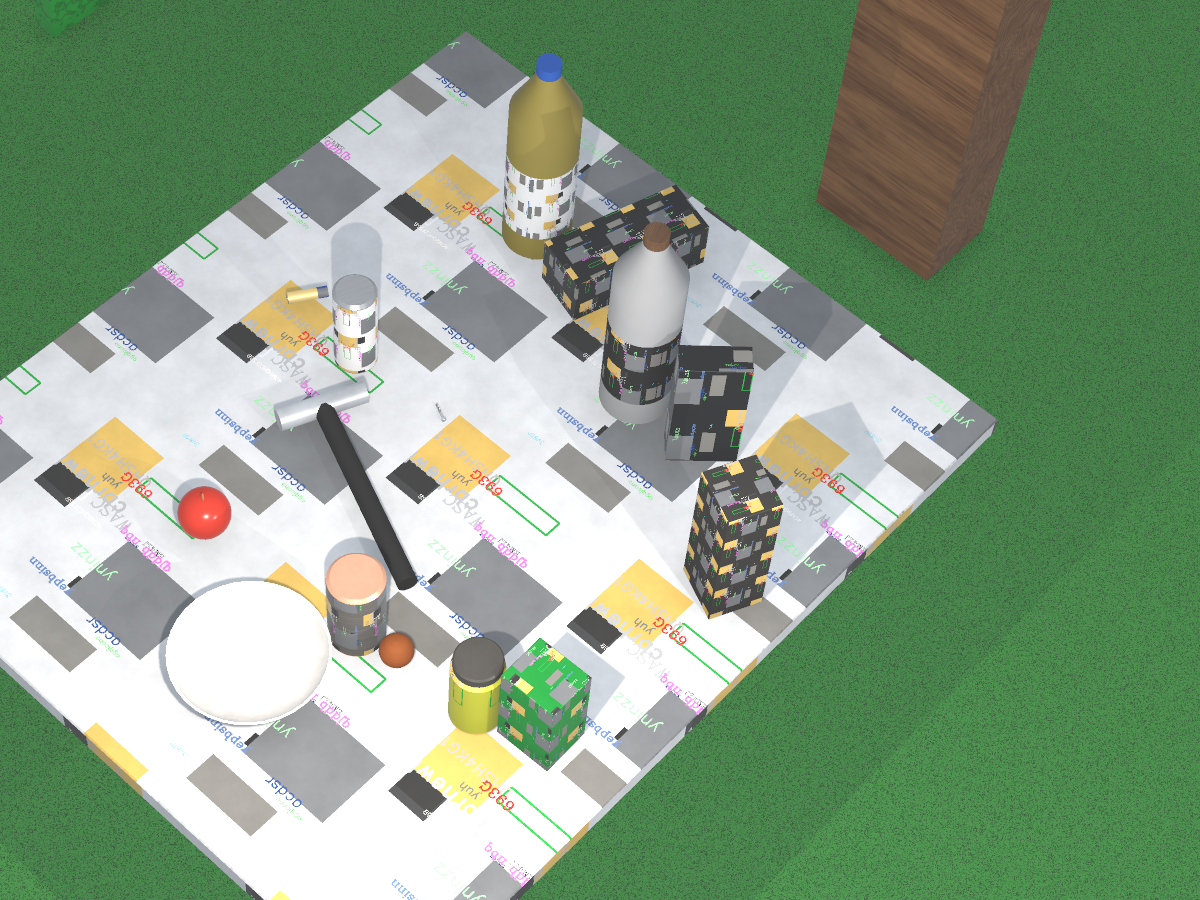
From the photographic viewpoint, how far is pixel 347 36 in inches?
183.09

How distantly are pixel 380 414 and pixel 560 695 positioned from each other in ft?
1.659

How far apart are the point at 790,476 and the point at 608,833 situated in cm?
93.7

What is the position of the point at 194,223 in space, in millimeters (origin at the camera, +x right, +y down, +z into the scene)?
(-688, -384, 4390)

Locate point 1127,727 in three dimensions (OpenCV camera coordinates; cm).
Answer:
(80.9, 42.5, 396.9)

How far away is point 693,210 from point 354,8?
1.676 metres

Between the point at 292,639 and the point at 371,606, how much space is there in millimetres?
132

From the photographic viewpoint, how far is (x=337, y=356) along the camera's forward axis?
309.3 cm

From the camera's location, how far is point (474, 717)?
9.221ft

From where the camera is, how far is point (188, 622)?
9.406 ft

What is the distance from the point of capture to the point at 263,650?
2886mm

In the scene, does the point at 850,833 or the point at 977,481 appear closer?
the point at 850,833

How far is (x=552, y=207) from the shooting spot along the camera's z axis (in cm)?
314.5

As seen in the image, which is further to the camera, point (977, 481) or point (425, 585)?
point (977, 481)

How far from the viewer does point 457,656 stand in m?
2.764

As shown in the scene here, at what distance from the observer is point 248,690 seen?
9.373ft

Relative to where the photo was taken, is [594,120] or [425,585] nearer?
[425,585]
